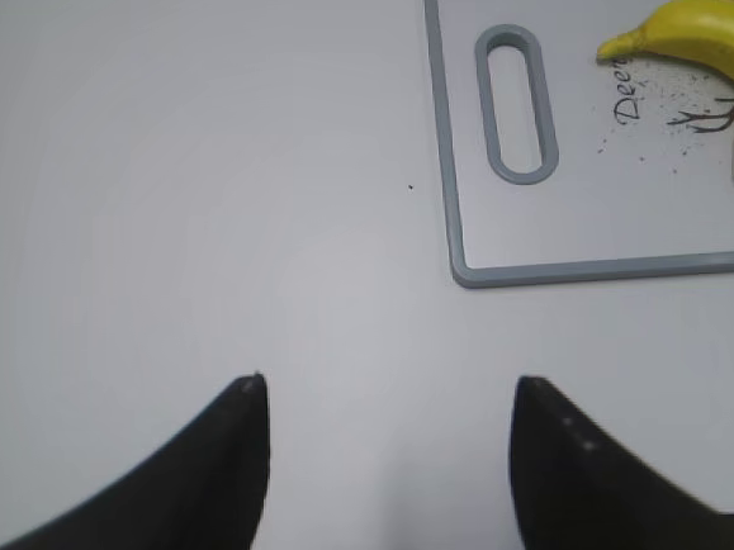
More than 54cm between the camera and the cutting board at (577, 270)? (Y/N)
N
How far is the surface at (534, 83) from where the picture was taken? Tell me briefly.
The camera is separated from the surface at (534, 83) by 37.7cm.
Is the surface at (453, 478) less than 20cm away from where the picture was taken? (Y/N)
N
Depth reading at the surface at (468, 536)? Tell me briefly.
Seen from the camera, the surface at (468, 536) lies at a depth of 30.1cm.
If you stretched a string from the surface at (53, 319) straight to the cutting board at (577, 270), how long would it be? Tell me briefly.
Measured in 3D, the distance from the surface at (53, 319) to the cutting board at (577, 270) is 29.6cm.
